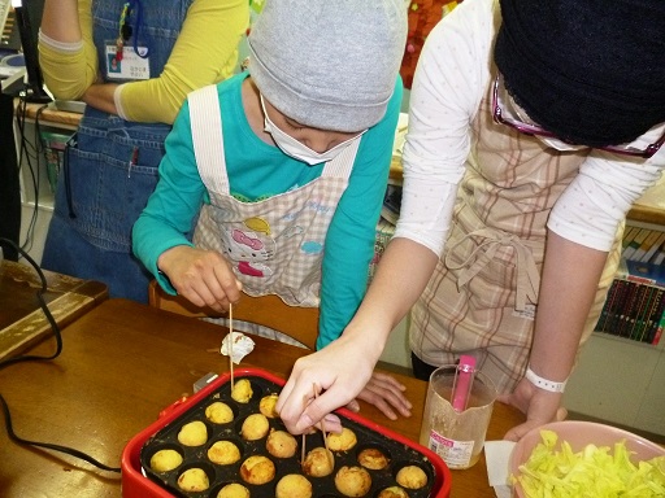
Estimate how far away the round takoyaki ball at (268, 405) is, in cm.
84.3
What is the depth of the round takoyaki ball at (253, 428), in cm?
81.7
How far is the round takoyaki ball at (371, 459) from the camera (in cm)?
77.1
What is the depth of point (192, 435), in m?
0.777
